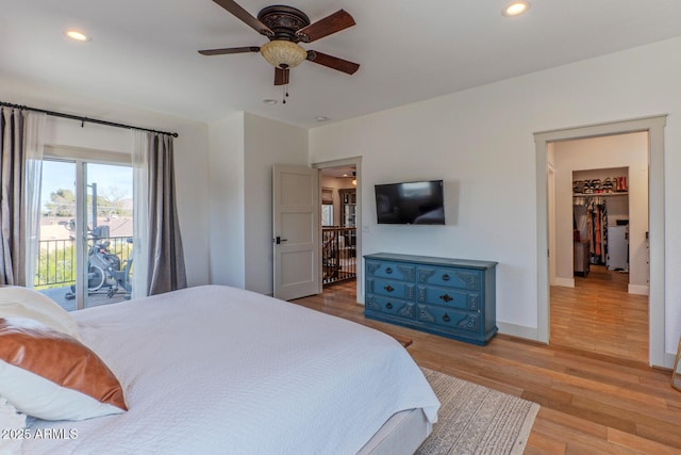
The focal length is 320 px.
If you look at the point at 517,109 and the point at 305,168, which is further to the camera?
the point at 305,168

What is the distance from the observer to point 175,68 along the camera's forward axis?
9.95 feet

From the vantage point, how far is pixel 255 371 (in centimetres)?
122

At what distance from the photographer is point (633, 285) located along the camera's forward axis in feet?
16.5

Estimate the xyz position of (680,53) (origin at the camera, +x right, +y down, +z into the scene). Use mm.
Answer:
(2746, -1401, 2572)

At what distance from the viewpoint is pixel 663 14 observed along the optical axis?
2262mm

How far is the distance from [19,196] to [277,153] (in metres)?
2.86

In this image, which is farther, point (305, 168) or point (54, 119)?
point (305, 168)

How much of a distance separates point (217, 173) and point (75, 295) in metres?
2.29

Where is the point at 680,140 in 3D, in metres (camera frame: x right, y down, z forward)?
(2.76, -0.71, 2.58)

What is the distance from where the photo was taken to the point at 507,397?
2275 mm

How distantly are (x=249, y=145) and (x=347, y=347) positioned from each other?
3624 mm

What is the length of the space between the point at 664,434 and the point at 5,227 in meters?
5.35

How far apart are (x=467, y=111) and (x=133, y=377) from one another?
12.5 feet

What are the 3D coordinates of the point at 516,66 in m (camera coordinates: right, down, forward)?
(1.69, -1.54, 3.05)

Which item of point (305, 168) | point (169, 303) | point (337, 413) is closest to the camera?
point (337, 413)

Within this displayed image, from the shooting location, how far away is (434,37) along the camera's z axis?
2.52 m

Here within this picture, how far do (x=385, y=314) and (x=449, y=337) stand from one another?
0.81 m

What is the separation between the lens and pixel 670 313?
2.66 metres

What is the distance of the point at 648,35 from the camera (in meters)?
2.54

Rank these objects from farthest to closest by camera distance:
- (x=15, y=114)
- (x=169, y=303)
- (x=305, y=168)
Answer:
1. (x=305, y=168)
2. (x=15, y=114)
3. (x=169, y=303)

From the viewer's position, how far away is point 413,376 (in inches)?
63.8

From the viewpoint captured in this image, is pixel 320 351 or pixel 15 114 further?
pixel 15 114
